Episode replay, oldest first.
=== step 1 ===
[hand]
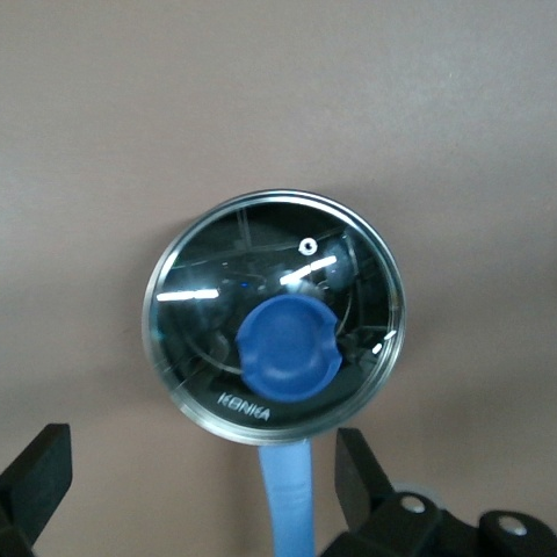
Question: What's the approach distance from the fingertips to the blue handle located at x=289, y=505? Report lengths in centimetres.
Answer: 14.3

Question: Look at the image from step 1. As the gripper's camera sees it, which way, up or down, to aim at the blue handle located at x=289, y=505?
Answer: down

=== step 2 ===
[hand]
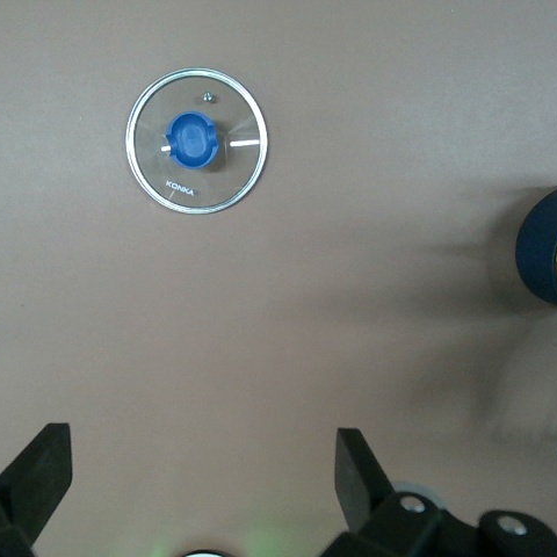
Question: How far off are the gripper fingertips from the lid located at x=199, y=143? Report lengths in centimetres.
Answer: 40.6

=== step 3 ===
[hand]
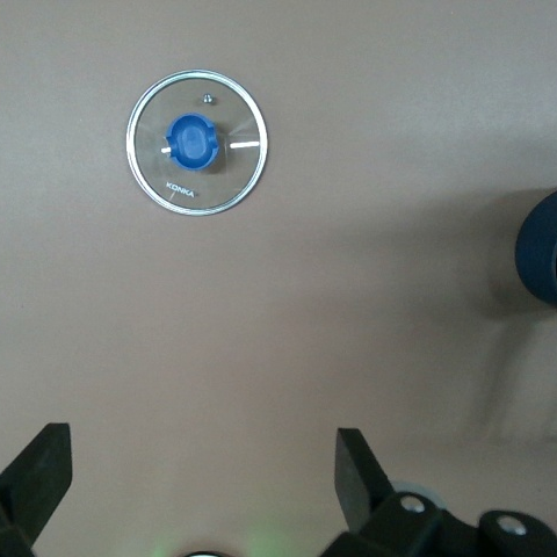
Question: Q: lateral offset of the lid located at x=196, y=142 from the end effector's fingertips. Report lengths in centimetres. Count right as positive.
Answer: -3.0

